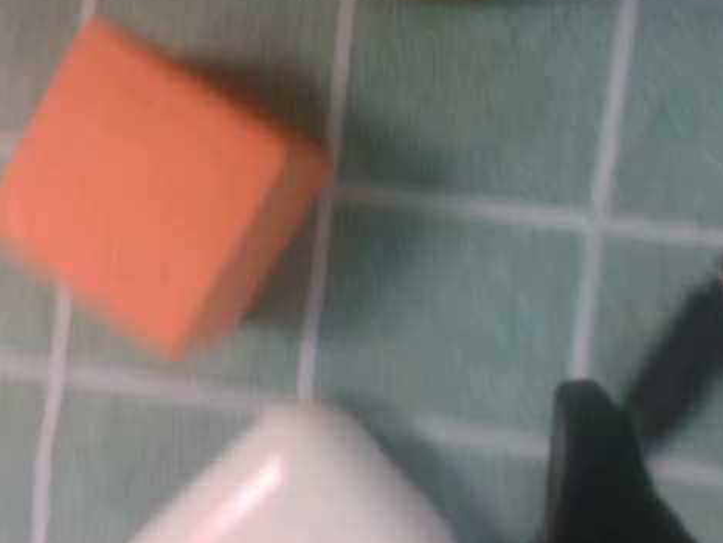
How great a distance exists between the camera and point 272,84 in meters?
0.169

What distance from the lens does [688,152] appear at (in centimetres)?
16.0

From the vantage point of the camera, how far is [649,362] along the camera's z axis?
0.163m

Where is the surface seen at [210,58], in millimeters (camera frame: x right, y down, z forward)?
(-27, -39, 170)

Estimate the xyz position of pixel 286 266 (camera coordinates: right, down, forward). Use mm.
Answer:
(-14, -1, 170)

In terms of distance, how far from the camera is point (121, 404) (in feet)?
0.571

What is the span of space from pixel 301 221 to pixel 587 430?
0.267 feet

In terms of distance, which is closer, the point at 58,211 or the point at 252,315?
the point at 58,211

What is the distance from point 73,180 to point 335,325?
0.054m

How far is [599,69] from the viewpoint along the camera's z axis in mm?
162

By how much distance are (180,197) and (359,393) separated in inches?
2.14

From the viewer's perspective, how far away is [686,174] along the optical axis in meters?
0.161

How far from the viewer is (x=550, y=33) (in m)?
0.163

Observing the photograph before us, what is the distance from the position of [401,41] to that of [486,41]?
0.015 metres

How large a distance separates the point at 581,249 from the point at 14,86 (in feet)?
0.352

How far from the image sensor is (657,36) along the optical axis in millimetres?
160

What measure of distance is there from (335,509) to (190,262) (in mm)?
52

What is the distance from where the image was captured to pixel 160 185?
0.443 feet

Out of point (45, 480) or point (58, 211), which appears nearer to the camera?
point (58, 211)

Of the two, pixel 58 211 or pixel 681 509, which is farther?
pixel 681 509

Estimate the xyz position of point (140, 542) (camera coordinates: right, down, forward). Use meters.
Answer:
(-0.038, 0.046, 0.161)
